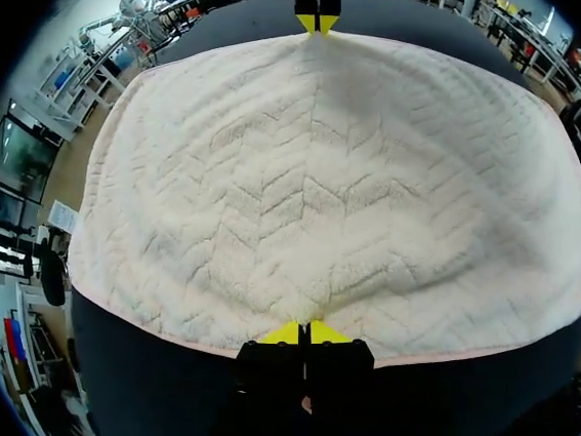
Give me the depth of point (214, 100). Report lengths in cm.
about 17.1 centimeters
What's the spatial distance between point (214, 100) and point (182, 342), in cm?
about 19.9 centimeters
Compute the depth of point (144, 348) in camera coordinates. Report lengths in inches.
about 4.8 inches
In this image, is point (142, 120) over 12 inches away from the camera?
nope
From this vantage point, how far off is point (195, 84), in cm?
about 18.9 centimeters
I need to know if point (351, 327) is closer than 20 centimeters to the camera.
yep
